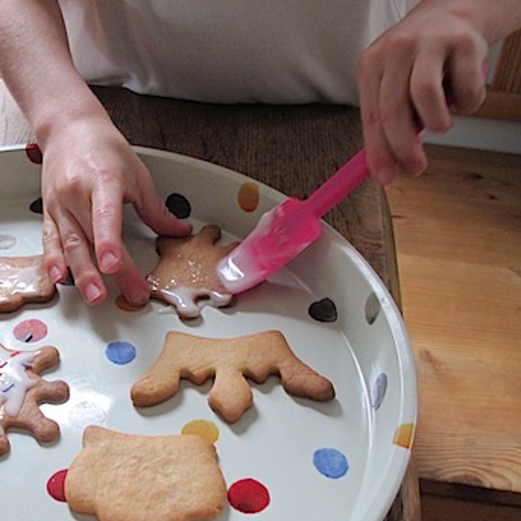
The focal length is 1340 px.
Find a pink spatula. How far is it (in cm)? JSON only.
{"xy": [292, 227], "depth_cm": 60.5}
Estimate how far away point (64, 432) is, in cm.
55.3
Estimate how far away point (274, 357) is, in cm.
57.3
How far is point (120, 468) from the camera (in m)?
0.531
